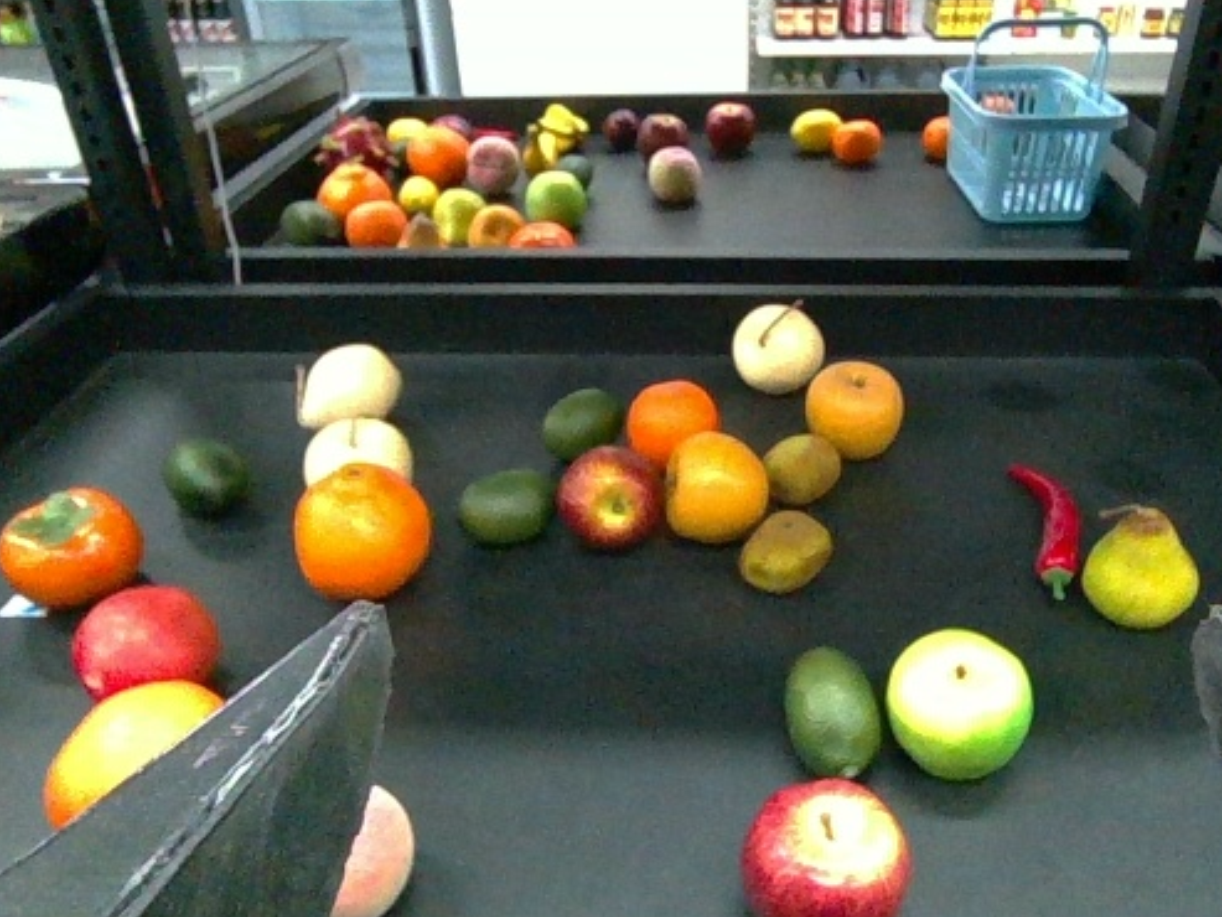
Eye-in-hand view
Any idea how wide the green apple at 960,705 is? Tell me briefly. Approximately 3.4 in.
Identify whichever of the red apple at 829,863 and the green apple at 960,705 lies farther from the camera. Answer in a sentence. The green apple is the more distant one.
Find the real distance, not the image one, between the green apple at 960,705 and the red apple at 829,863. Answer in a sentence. It's about 5.4 in.
